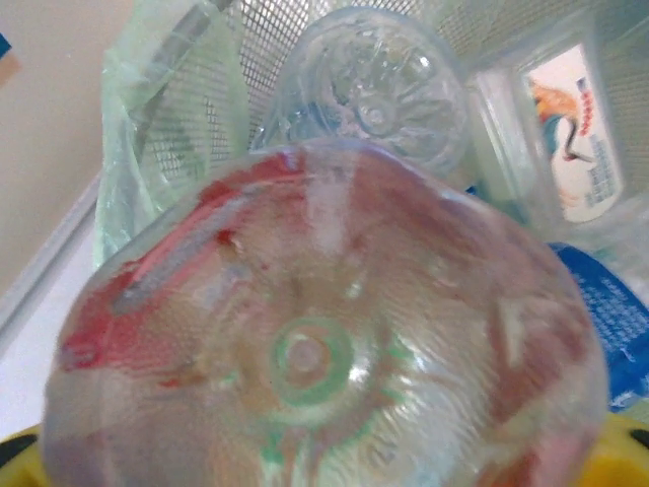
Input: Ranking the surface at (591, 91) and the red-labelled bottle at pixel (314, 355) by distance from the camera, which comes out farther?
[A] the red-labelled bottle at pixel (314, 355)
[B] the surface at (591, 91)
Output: [B] the surface at (591, 91)
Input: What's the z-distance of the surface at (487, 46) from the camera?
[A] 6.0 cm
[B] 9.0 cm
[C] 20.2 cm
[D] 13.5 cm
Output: [C] 20.2 cm
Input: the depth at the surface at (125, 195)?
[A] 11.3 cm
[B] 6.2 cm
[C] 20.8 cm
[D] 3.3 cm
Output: [A] 11.3 cm
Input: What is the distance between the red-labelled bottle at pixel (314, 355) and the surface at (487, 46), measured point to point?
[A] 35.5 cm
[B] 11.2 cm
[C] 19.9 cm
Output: [C] 19.9 cm
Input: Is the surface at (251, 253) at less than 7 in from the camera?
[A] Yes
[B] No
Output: [A] Yes
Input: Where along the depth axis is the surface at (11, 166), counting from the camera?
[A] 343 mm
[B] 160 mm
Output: [A] 343 mm
